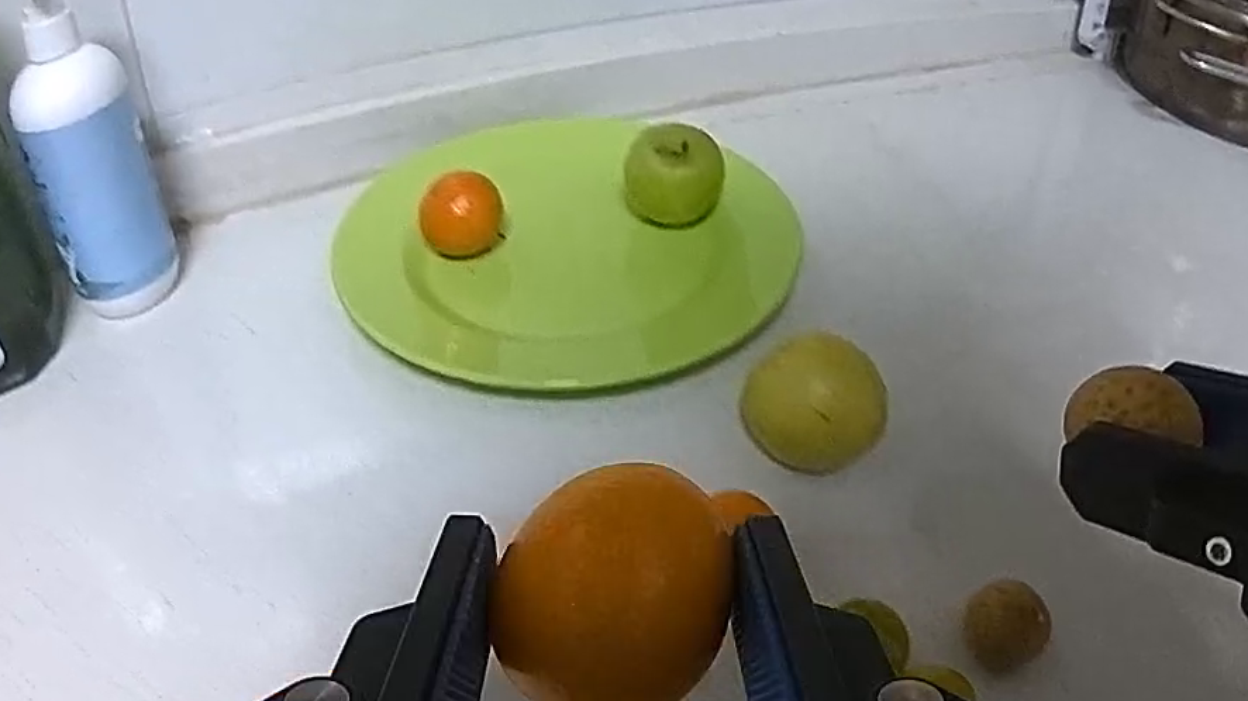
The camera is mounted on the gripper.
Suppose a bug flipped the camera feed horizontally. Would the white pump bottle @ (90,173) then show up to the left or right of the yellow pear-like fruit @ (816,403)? right
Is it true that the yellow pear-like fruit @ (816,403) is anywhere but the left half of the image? yes
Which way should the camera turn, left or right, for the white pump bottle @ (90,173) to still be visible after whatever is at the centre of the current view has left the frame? left
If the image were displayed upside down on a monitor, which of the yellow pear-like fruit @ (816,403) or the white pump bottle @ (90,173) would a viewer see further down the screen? the white pump bottle
